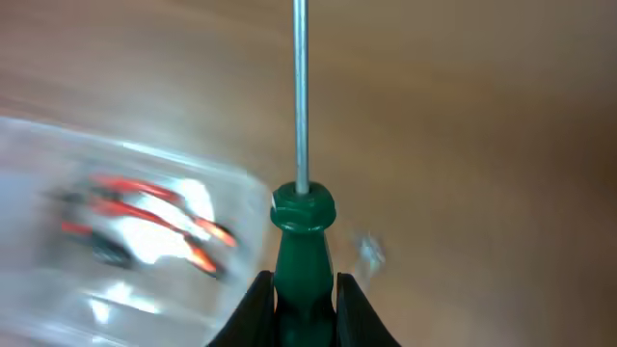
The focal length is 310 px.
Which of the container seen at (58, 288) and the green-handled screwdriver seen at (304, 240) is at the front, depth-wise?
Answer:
the green-handled screwdriver
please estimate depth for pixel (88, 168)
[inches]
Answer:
about 17.0 in
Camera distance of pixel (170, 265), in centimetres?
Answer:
about 38.7 cm
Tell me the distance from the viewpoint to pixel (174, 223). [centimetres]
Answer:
about 40.2 cm
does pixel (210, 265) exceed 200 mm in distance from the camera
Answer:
yep
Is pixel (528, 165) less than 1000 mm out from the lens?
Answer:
yep
